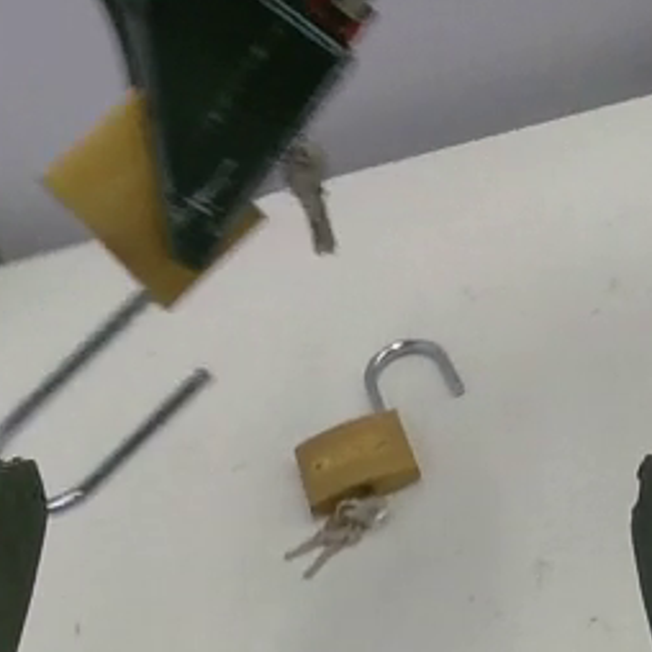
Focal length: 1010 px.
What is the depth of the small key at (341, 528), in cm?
57.1
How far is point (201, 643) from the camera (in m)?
0.555
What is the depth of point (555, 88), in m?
0.820
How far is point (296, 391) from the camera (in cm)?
66.9
